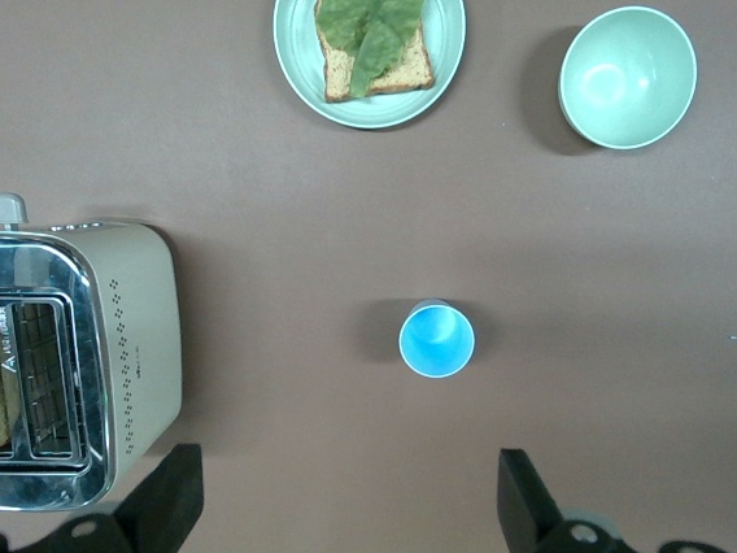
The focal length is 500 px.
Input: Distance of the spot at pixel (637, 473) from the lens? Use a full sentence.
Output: The range from the camera to the spot at pixel (637, 473) is 24.3 inches.
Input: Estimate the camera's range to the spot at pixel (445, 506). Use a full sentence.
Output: From the look of it, the spot at pixel (445, 506) is 24.9 inches from the camera.
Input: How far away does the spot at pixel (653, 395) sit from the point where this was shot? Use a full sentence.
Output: From the viewpoint of this photo, the spot at pixel (653, 395) is 23.6 inches away.
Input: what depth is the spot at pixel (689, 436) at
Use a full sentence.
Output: The spot at pixel (689, 436) lies at roughly 23.8 inches from the camera.
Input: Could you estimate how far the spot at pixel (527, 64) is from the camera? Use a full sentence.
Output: The spot at pixel (527, 64) is at a depth of 21.5 inches.
